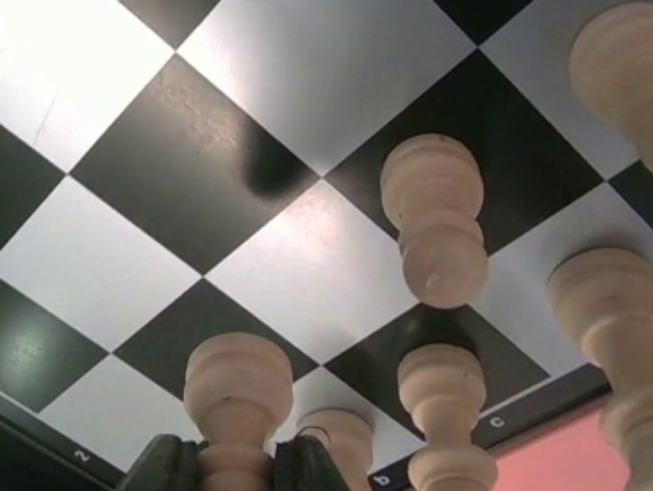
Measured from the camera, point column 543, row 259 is 12.6 cm away.
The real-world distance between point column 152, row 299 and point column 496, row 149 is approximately 6.9 cm.
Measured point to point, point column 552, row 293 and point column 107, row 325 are 8.5 cm apart.
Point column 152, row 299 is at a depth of 13.5 cm.
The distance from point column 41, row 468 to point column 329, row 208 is 14.8 cm.
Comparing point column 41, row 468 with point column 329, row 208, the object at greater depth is point column 41, row 468.
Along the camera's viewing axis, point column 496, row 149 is 11.3 cm out.
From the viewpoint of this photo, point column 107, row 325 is 14.0 cm away.
